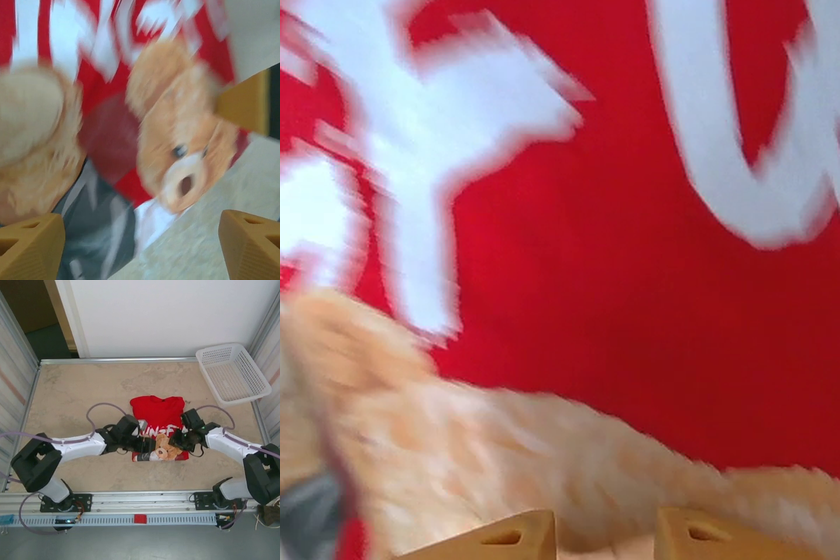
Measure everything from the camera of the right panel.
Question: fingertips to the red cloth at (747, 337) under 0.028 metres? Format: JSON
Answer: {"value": false}

